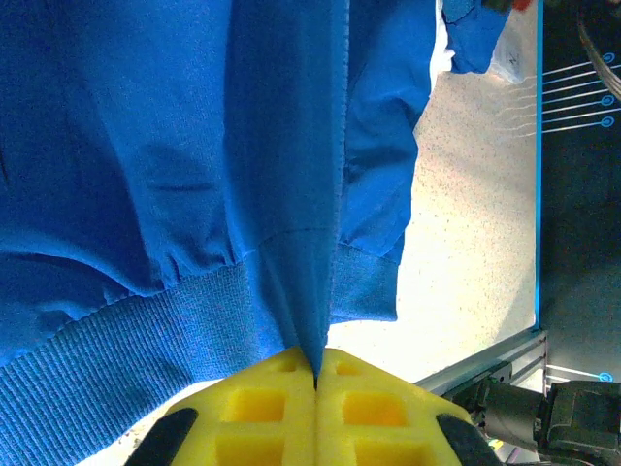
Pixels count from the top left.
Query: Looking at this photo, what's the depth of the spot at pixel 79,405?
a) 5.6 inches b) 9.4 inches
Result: a) 5.6 inches
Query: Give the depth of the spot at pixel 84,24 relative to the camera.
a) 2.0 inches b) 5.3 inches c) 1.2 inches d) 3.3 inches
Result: b) 5.3 inches
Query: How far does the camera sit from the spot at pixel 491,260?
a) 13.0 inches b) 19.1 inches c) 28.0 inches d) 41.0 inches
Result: b) 19.1 inches
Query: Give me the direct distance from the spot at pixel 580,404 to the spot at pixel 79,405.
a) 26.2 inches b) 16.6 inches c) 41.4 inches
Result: b) 16.6 inches
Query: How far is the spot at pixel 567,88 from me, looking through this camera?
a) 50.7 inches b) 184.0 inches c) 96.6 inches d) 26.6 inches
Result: d) 26.6 inches
